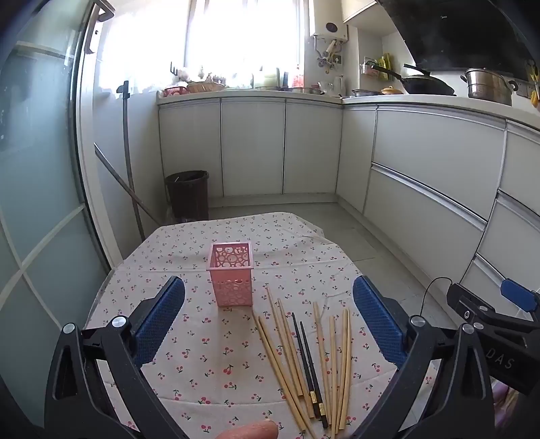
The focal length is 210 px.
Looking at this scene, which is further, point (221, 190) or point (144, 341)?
point (221, 190)

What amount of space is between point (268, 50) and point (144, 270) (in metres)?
1.95

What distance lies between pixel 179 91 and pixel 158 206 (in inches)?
29.98

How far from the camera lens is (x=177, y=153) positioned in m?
1.18

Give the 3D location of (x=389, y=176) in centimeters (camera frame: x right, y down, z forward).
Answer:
(58.4, -21.8, 88.1)

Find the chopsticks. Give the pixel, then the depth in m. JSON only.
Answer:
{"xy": [303, 357], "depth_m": 0.269}

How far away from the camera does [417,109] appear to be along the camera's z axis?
603 millimetres

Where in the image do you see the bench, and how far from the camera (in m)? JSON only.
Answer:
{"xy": [189, 256], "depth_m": 0.495}

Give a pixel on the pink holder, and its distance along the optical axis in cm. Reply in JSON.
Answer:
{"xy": [231, 278], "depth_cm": 33.5}

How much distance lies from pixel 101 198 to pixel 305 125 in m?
1.20

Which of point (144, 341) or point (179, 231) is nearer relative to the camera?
point (144, 341)

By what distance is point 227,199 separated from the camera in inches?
54.70

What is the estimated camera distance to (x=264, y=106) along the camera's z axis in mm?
1145

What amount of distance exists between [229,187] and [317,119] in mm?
733

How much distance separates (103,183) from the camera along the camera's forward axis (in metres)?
0.56

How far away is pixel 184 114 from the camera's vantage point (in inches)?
42.52

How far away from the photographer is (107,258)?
0.43 metres

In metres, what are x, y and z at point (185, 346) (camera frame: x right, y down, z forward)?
(-0.139, 0.207, 0.276)

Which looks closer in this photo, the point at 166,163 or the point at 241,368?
the point at 241,368

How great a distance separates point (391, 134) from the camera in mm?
814
